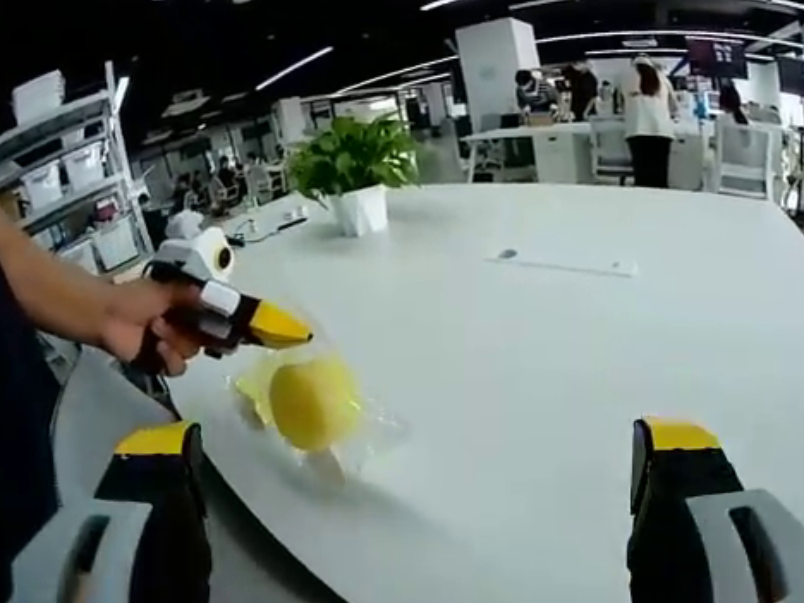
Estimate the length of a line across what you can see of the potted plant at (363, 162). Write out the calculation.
Actual span ≈ 29.9 cm
Endpoints: (325, 205), (400, 123)
Apparent span = √((400 - 325)² + (205 - 123)²) = 111 px
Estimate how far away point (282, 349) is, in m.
0.289
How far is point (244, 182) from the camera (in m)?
5.393
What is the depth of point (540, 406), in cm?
33.2
